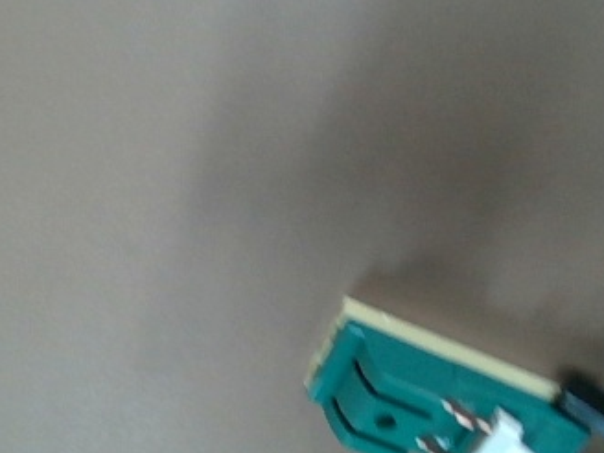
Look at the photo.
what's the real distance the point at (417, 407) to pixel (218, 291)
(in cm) about 10 cm
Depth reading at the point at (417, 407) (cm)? about 29 cm
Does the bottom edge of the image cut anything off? Yes, the teal-green object.
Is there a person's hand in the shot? No, no hand visible.
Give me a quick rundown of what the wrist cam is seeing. Mostly a plain, blurry grey-brown surface with soft shadows across it. At the lower right there's a teal-green object with a cream edge, dark curved slots and a white piece, cut off by the frame. A small dark item sits next to it at the right edge.
